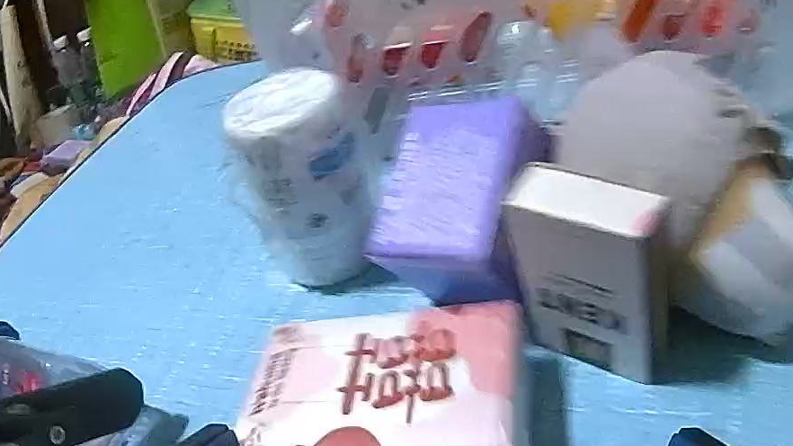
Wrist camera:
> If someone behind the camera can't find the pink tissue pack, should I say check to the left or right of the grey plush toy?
Left.
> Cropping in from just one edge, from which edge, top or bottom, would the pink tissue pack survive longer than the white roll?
Top.
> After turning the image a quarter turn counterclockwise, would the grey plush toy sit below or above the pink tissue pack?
Above.
